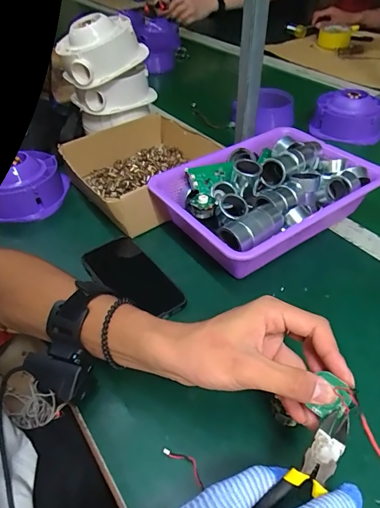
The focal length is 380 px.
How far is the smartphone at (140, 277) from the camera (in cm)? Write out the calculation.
Opposite edges: (99, 246), (168, 318)
Actual size across the view ~ 12.4 cm
Size in pixels = sqrt((168 - 99)**2 + (318 - 246)**2) = 100 px
Depth = focal length * actual size / size in pixels = 380 * 12.4 / 100 = 47.1 cm
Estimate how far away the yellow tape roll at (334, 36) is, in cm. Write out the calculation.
Opposite edges: (317, 37), (351, 37)
Actual size across the view ~ 9.0 cm
Size in pixels = 351 - 317 = 34 px
Depth = focal length * actual size / size in pixels = 380 * 9.0 / 34 = 100.6 cm
